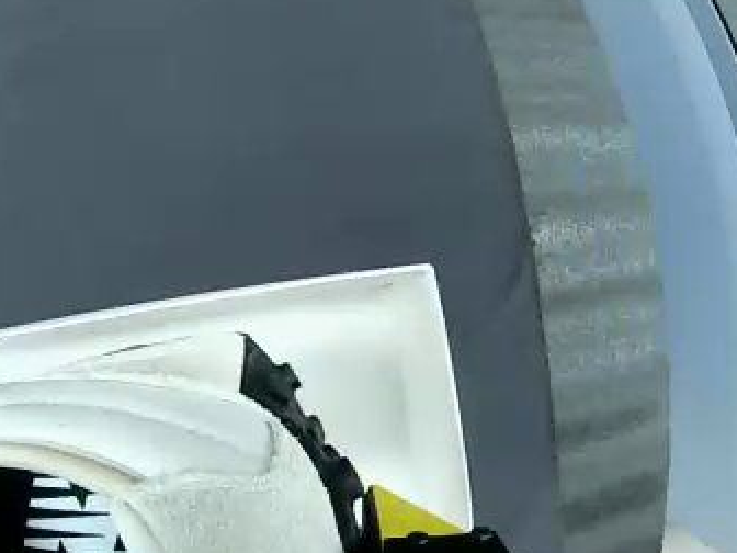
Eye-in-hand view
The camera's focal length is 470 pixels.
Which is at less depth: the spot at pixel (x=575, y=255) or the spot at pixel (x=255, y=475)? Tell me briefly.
The spot at pixel (x=255, y=475).
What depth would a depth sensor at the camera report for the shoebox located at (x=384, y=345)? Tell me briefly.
About 32.7 cm from the camera.
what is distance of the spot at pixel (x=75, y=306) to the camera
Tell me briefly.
I'd say 31.7 cm.
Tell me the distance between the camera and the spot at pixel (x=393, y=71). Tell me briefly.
Somewhere near 34.7 cm.
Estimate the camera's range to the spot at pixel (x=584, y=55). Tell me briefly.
36.3 cm or so.
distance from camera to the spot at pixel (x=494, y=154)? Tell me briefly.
Depth: 34.6 cm.
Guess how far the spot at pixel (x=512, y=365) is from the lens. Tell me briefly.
Estimated at 33.6 cm.
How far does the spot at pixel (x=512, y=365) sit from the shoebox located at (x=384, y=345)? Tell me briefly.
Estimated: 10.0 cm.
